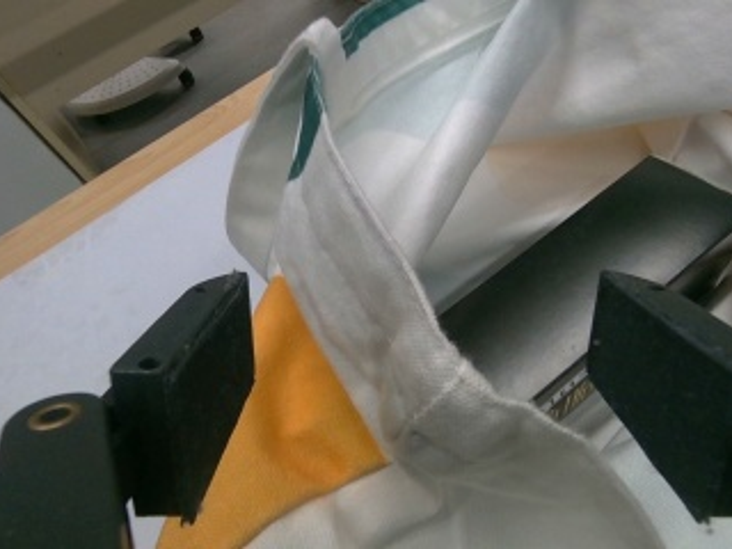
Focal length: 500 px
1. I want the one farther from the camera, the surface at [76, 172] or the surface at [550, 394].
surface at [76, 172]
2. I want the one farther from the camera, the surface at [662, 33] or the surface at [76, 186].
surface at [76, 186]
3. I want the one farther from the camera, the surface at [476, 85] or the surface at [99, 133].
surface at [99, 133]
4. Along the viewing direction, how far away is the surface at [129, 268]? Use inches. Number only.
13.6
